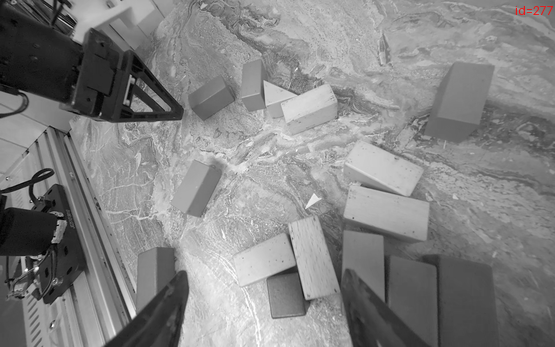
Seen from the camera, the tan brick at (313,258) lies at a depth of 0.166 m.
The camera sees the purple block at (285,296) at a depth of 0.165 m.
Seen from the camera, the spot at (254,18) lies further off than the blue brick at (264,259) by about 0.183 m.
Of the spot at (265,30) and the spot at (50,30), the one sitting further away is the spot at (265,30).
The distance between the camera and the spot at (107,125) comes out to 0.397 m.
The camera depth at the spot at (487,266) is 0.131 m.
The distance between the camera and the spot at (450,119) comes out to 0.169 m.
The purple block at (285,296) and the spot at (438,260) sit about 0.118 m from each other.
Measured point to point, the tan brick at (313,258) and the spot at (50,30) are 0.268 m apart.
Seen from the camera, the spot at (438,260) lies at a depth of 0.141 m.
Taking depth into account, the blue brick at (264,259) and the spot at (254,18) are 0.389 m apart.
